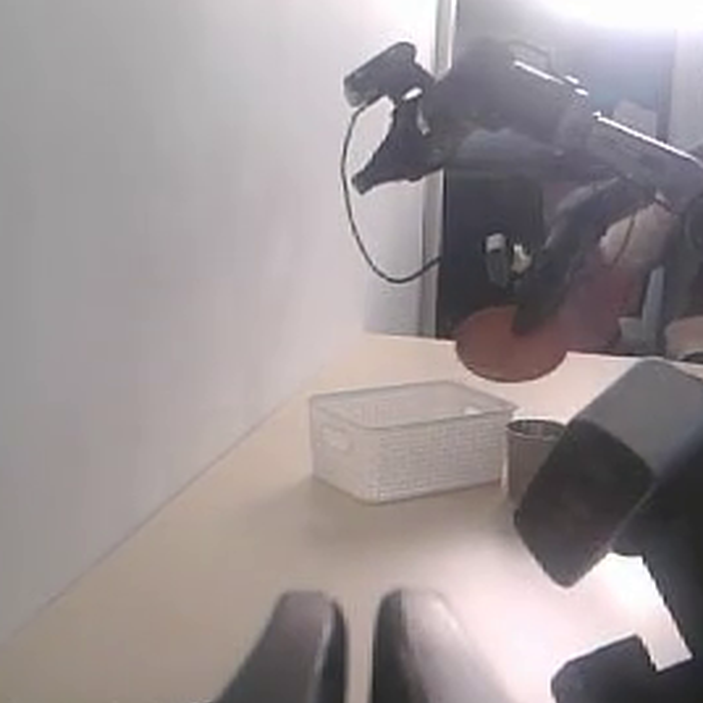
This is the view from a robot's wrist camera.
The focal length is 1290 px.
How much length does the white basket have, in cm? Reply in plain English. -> The physical length of the white basket comes to roughly 18.5 centimeters.
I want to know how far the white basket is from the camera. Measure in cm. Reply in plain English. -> Looking through the camera, the white basket is about 119.9 centimeters away.
